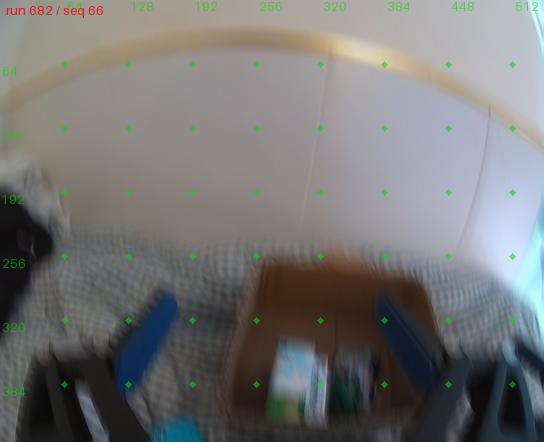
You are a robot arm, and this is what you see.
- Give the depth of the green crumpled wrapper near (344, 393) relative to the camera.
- 275 millimetres
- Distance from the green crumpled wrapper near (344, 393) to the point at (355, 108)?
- 475 millimetres
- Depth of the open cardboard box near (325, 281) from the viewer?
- 363 millimetres
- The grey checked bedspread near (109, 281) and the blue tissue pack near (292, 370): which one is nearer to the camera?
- the blue tissue pack
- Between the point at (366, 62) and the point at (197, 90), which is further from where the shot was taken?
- the point at (197, 90)
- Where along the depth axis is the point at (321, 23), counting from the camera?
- 342 millimetres
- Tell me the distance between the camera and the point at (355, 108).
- 393 millimetres
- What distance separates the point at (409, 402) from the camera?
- 239 millimetres
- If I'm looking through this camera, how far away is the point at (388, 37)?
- 331 millimetres
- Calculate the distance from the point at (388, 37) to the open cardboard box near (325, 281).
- 479 millimetres
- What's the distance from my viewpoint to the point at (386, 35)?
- 330 millimetres
